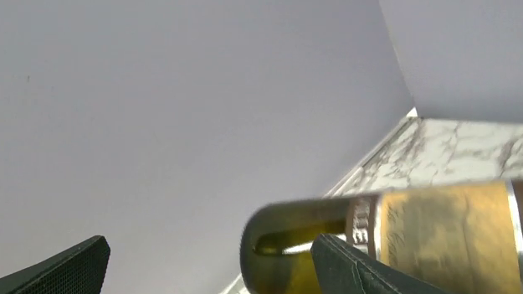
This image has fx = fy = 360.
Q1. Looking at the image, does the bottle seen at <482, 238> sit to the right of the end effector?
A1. Yes.

